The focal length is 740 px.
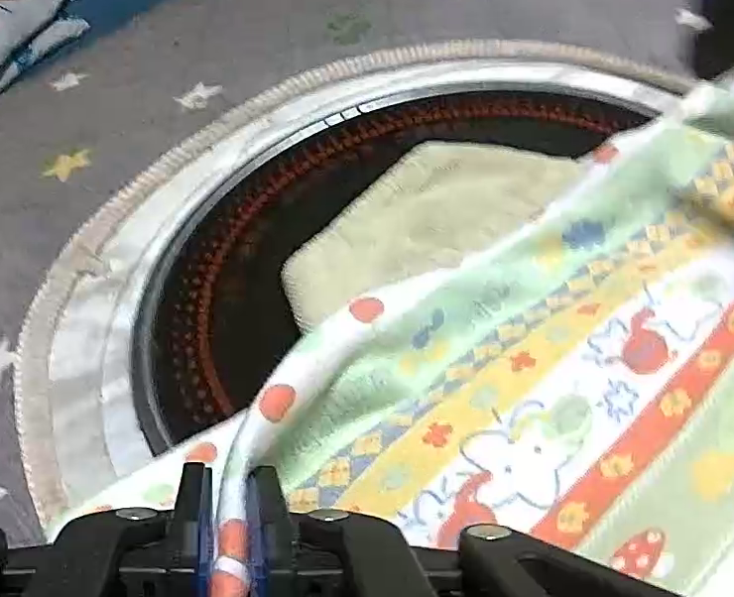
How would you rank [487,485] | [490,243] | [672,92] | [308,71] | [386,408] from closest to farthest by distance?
[487,485]
[386,408]
[490,243]
[672,92]
[308,71]

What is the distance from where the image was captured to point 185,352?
24.5 cm

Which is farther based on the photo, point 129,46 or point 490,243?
point 129,46

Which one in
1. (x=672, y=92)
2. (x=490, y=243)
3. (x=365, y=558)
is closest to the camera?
(x=365, y=558)

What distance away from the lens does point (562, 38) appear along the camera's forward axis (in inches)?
13.56

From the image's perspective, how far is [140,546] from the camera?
0.336ft

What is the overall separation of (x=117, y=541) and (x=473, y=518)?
86mm

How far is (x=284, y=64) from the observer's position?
14.66 inches

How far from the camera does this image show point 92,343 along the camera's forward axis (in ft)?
0.828

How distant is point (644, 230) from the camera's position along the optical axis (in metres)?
0.223

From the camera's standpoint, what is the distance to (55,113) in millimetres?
390

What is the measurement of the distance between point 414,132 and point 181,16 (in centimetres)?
23.3

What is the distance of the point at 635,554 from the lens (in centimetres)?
14.5

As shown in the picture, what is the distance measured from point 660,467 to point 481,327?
0.061 meters

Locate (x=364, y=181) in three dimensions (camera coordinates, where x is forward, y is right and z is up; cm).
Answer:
(29.4, 0.0, 4.6)

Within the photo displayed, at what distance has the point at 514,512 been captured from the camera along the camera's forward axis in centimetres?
15.6

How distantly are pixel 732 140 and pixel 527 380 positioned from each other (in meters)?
0.141

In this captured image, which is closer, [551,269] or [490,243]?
[551,269]

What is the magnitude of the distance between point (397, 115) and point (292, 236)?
0.086 m

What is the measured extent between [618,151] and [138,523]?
7.82 inches

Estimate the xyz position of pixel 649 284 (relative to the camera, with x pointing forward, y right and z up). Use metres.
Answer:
(0.202, 0.082, 0.004)

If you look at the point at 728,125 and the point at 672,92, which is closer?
the point at 728,125

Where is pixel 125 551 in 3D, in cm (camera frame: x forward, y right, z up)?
(9.8, -3.4, -3.7)
